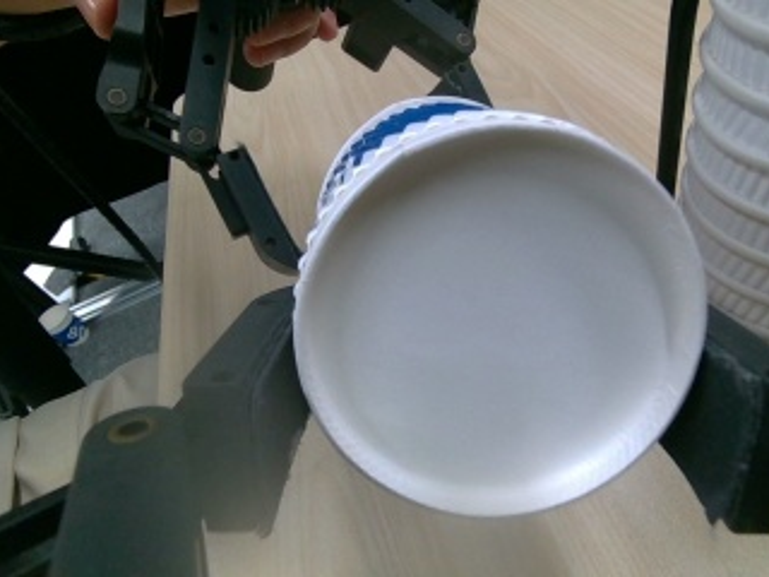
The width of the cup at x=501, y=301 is 56 millimeters.
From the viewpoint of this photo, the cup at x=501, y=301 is 72 millimeters away.
